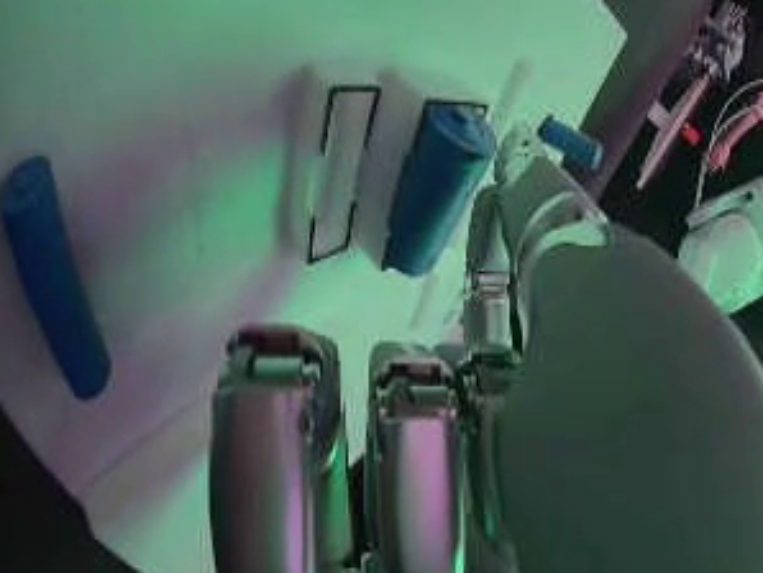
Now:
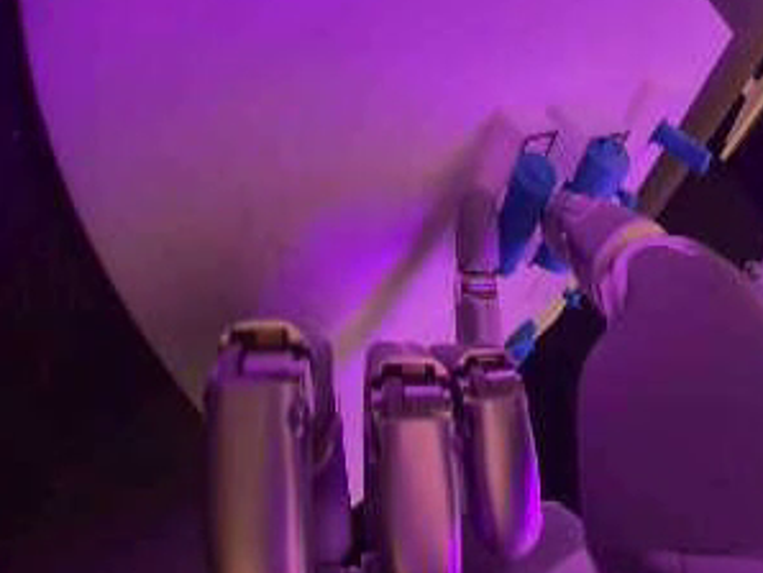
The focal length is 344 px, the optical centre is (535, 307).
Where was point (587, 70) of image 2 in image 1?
[434, 29]
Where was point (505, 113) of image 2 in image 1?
[326, 66]
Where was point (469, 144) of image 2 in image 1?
[282, 100]
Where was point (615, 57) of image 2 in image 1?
[472, 21]
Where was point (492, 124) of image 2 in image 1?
[311, 78]
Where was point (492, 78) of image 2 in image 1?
[302, 17]
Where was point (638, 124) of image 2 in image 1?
[519, 116]
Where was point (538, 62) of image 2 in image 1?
[363, 7]
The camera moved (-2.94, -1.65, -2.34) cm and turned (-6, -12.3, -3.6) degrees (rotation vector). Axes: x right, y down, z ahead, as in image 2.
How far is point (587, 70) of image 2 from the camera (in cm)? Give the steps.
In image 1: (434, 29)
Lens distortion: too large to triangulate
Depth by eye ≈ 12.5 cm
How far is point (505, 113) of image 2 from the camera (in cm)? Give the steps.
In image 1: (326, 66)
Lens distortion: too large to triangulate
Depth by eye ≈ 10.8 cm
